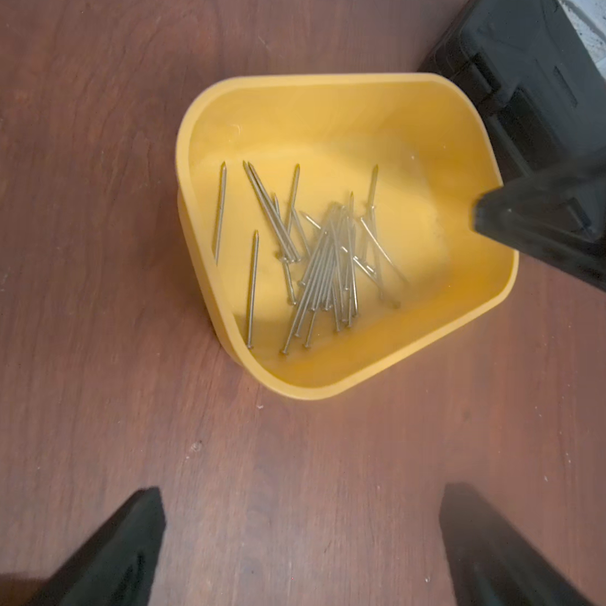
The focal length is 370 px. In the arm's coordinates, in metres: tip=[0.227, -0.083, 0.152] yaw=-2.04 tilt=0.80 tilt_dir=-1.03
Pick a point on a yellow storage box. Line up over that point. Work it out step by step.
Yellow storage box: at (186, 177)
Spot straight below the gripper: (186, 422)
Error right in the picture: about -0.019 m
Error up in the picture: about 0.116 m
Picture right, in the arm's axes = (cos(yaw), sin(yaw)) = (cos(-2.04), sin(-2.04)) = (-0.452, -0.892)
Picture up, in the arm's axes = (-sin(yaw), cos(yaw)) = (0.892, -0.452)
Move = error right * picture right + error up * picture up = -0.019 * (-0.452, -0.892) + 0.116 * (0.892, -0.452) = (0.112, -0.035) m
New position = tip + move = (0.227, -0.083) + (0.112, -0.035) = (0.339, -0.118) m
Length of the move = sqrt(0.112^2 + (-0.035)^2) = 0.117 m
Lined up already (within 0.02 m)? 0.117 >= 0.02, so no
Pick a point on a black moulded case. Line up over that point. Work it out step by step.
Black moulded case: at (523, 62)
Spot straight below the gripper: (186, 422)
Error right in the picture: about 0.263 m
Error up in the picture: about 0.278 m
Picture right, in the arm's axes = (cos(yaw), sin(yaw)) = (cos(-2.04), sin(-2.04)) = (-0.452, -0.892)
Picture up, in the arm's axes = (-sin(yaw), cos(yaw)) = (0.892, -0.452)
Move = error right * picture right + error up * picture up = 0.263 * (-0.452, -0.892) + 0.278 * (0.892, -0.452) = (0.129, -0.360) m
New position = tip + move = (0.227, -0.083) + (0.129, -0.360) = (0.356, -0.443) m
Length of the move = sqrt(0.129^2 + (-0.360)^2) = 0.382 m
Lined up already (within 0.02 m)? 0.382 >= 0.02, so no
